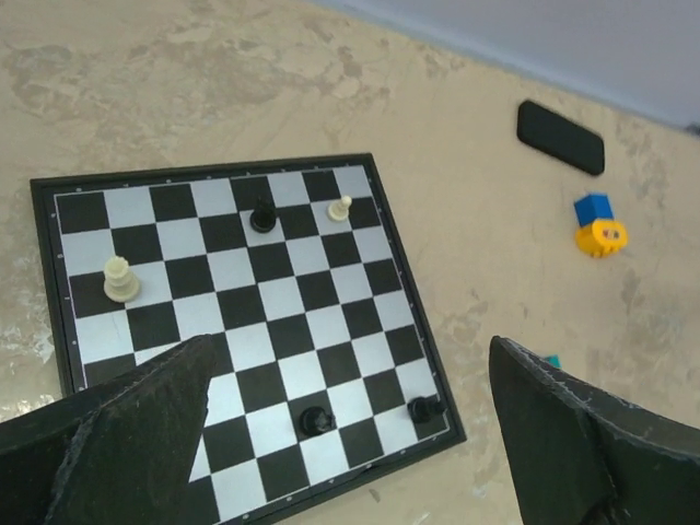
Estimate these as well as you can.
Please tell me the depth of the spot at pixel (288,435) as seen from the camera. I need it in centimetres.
39.3 cm.
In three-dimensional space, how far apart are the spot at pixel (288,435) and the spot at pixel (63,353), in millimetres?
182 mm.
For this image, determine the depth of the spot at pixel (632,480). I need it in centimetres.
6.3 cm.
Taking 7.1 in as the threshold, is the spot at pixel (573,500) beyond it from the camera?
No.
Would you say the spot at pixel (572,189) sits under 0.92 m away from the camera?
Yes.
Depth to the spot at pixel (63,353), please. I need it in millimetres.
361 mm.
